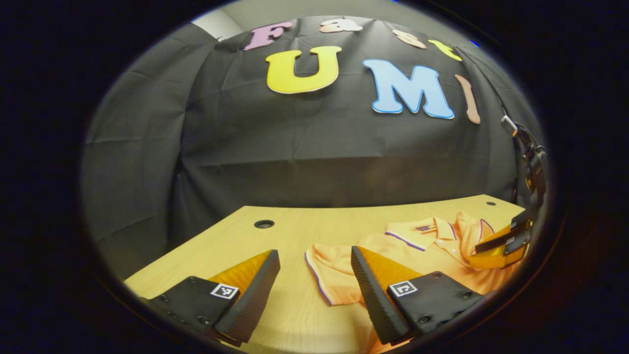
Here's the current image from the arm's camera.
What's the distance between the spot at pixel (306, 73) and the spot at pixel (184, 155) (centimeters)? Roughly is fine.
75 cm
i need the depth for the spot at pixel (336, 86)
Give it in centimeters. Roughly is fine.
53 cm
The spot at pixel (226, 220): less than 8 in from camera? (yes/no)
no
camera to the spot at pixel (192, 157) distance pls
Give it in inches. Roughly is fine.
24 in
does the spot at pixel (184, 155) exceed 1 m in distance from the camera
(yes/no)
no
